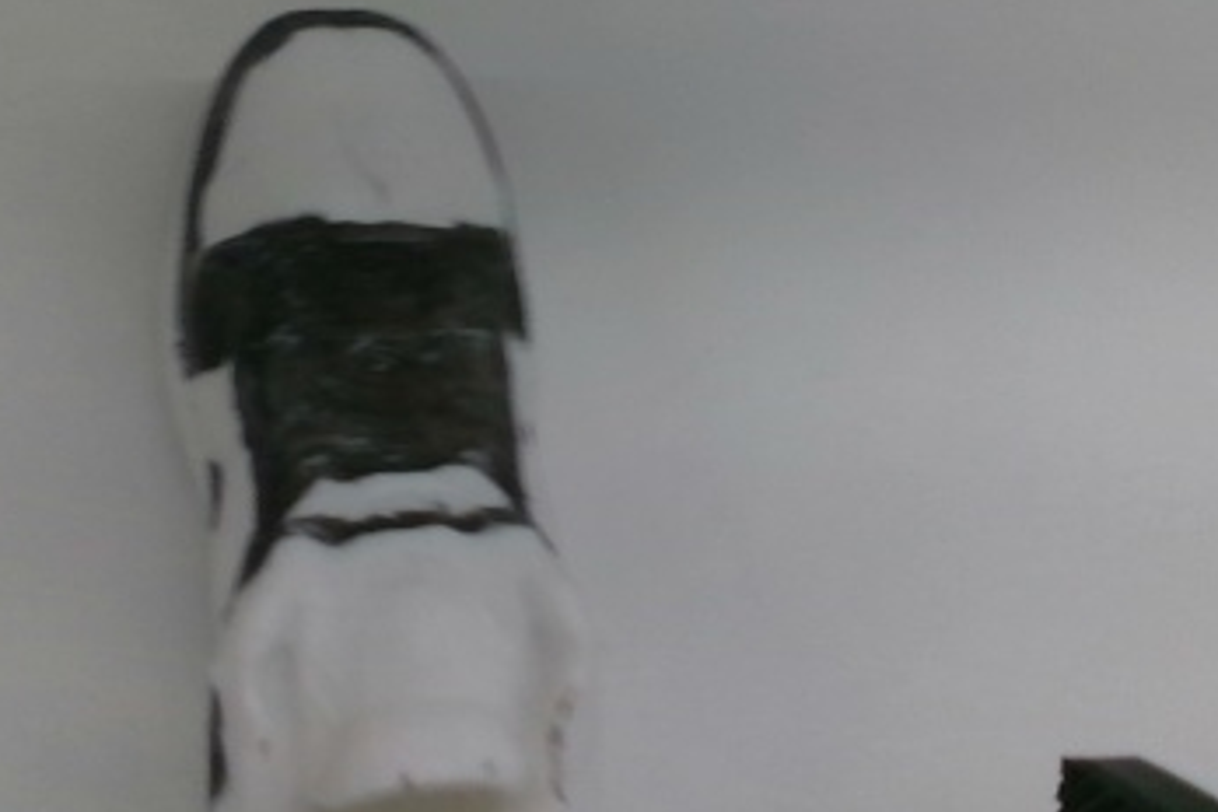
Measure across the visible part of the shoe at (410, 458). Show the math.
True size ≈ 4.4 cm
Endpoints: (203, 474), (524, 450)
Apparent size = sqrt((524 - 203)^2 + (474 - 450)^2) = 322 px
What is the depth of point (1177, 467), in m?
0.266
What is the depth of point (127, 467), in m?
0.247
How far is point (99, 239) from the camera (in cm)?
25.5
